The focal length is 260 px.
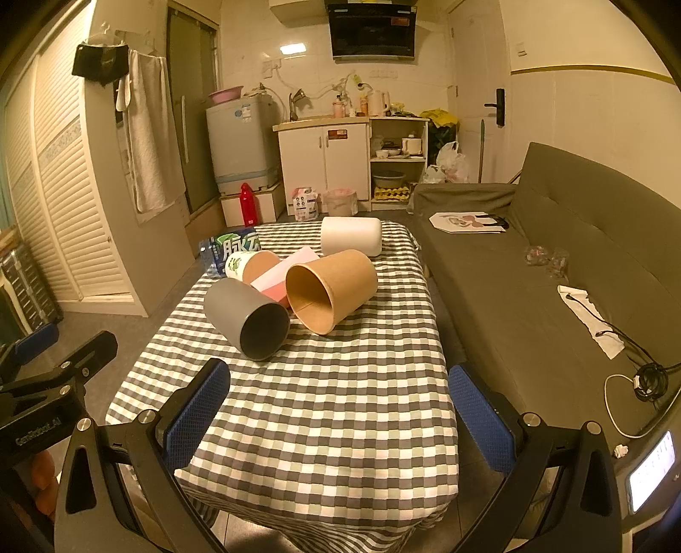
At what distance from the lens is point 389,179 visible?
2.036 meters

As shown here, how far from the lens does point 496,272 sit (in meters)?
0.752

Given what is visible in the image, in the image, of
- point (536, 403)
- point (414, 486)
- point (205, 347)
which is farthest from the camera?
point (536, 403)

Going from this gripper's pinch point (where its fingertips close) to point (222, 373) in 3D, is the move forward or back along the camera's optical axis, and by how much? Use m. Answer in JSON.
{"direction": "back", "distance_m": 0.034}

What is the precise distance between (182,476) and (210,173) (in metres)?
2.190

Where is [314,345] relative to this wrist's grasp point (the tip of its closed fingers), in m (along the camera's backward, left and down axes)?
(-0.169, 0.032, 0.033)

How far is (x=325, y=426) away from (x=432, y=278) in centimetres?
116.8

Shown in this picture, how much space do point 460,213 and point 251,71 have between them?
223.3 cm

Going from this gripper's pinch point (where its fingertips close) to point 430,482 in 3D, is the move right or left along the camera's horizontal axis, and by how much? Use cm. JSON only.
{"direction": "right", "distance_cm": 7.1}

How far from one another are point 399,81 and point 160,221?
7.193 ft

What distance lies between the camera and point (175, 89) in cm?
112.7

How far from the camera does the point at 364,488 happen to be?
16.0cm

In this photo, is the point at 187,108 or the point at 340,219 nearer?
the point at 340,219

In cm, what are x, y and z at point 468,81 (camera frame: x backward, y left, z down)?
(-139.4, -99.4, -158.9)

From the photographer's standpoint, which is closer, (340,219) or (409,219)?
(340,219)

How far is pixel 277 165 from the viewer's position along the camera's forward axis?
2025mm

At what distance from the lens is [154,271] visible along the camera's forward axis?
119.7cm

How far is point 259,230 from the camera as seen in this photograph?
2.002 ft

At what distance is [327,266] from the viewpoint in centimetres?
28.6

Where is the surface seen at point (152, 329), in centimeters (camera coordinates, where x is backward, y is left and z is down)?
(-105.5, 94.4, 21.7)

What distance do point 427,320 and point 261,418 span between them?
0.225 meters

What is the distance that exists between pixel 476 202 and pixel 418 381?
1.176 metres

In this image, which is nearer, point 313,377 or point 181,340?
point 313,377

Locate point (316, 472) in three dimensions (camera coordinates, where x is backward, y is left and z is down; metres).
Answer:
(-0.173, 0.019, 0.152)

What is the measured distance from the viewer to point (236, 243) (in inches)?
16.86

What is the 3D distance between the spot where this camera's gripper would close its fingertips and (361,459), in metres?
0.121

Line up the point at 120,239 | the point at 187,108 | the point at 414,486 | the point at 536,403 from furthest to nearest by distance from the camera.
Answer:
the point at 187,108 > the point at 120,239 > the point at 536,403 > the point at 414,486
